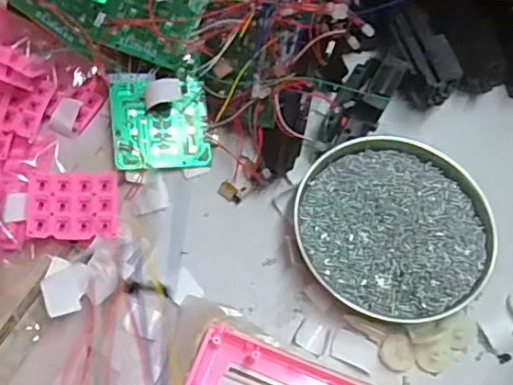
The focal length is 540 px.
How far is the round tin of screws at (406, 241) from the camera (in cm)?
38.8
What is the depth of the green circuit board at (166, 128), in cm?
40.6
